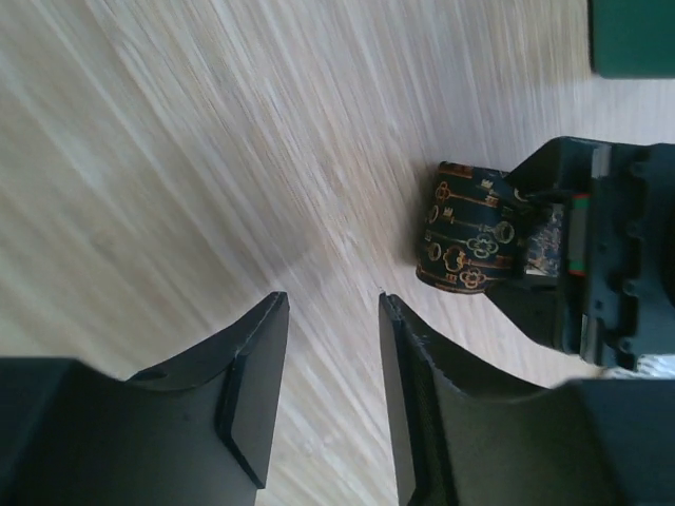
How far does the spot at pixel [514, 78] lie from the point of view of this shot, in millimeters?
around 244 millimeters
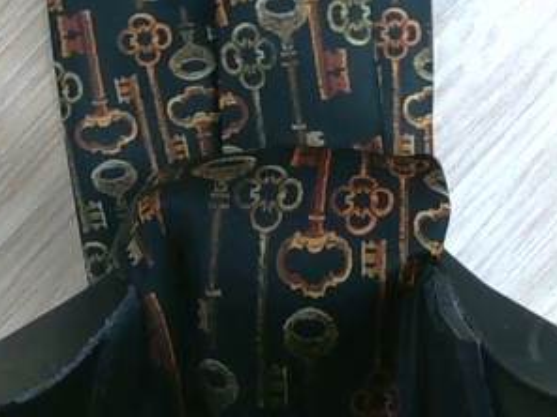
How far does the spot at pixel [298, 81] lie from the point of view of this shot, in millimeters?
around 148 millimeters
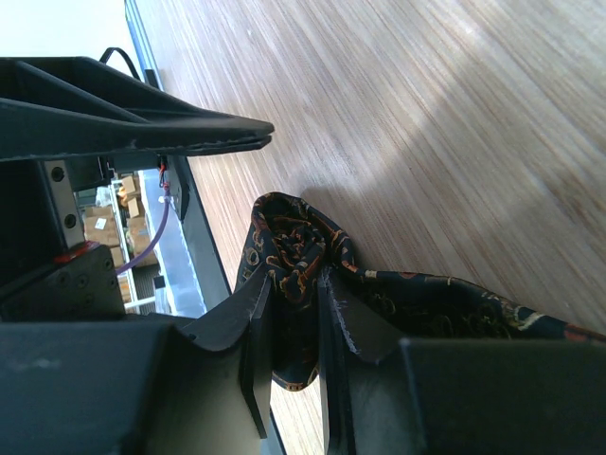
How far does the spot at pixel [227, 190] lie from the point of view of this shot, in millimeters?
around 275 millimeters
